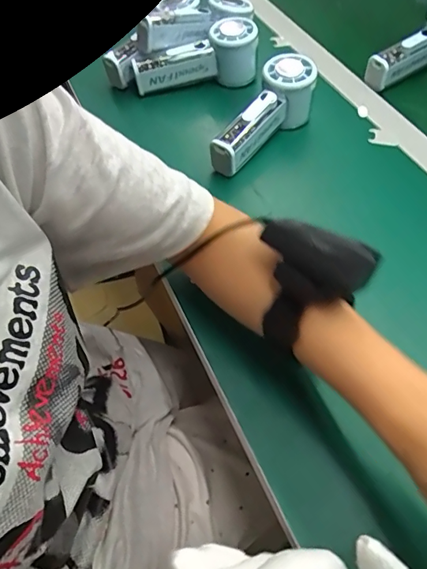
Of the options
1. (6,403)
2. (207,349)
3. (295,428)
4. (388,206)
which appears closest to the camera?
(6,403)

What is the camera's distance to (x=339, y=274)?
264 millimetres

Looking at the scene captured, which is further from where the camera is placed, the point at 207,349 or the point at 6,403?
the point at 207,349

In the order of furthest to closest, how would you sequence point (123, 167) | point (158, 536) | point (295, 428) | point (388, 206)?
point (388, 206) → point (158, 536) → point (295, 428) → point (123, 167)

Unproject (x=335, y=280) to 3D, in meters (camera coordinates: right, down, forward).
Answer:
(0.071, -0.002, 0.265)

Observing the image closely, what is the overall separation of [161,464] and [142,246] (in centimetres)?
25.1

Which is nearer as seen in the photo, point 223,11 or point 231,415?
point 231,415

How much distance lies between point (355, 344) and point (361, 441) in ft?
0.285

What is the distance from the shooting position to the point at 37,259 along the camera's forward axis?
0.924ft

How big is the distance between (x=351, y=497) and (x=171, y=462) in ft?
0.698

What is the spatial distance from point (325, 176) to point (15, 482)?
1.436 feet

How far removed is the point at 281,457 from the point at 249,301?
11.0 cm

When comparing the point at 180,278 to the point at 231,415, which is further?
the point at 180,278

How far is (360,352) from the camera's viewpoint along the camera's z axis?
10.80 inches

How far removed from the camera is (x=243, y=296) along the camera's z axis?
31.7cm

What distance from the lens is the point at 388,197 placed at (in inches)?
19.86

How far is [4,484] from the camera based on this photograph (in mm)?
223

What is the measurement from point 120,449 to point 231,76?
44.6 cm

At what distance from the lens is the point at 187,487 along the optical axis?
444mm

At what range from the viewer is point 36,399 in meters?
0.265

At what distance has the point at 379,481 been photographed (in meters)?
0.305

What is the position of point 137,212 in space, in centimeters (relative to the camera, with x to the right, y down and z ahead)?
(-4.9, -4.7, 29.7)

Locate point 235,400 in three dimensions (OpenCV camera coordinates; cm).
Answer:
(1.6, 8.6, 33.7)
